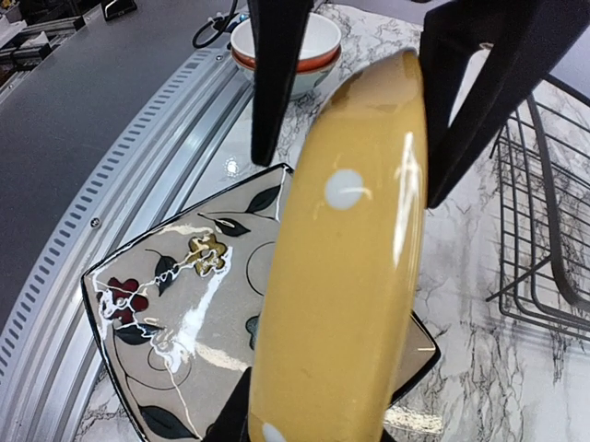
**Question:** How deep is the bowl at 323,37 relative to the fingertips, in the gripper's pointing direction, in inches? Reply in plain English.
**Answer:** For the fingertips to be even with the bowl at 323,37, the arm must advance 12.3 inches.

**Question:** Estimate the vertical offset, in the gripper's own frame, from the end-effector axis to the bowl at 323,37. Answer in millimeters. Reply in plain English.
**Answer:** The TCP, moving up or down in the end effector's frame to center on the bowl at 323,37, needs to go 129 millimeters up.

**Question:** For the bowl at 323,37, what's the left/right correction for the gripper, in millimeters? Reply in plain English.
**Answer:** For the fingers to line up with the bowl at 323,37, the hand should shift 38 millimeters to the right.

